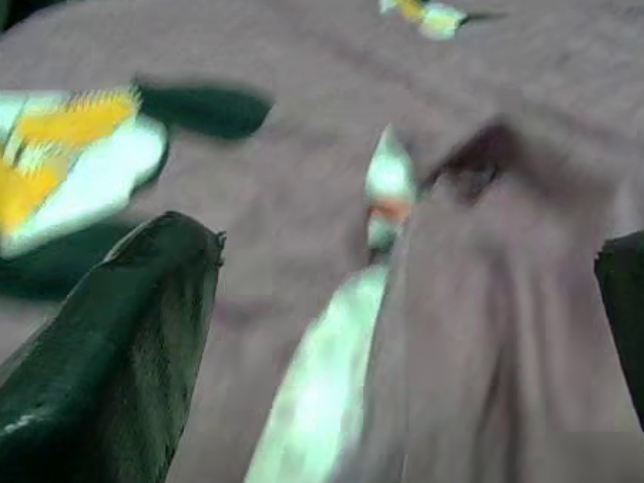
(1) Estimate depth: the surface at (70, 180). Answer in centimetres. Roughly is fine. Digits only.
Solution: 31
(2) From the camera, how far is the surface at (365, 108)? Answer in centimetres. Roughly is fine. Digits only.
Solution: 38
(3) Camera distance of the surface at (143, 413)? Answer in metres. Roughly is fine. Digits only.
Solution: 0.07
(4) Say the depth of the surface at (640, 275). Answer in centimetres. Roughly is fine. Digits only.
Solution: 9
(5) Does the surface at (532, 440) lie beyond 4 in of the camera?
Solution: Yes
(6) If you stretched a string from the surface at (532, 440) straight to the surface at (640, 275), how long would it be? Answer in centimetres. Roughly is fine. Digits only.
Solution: 6
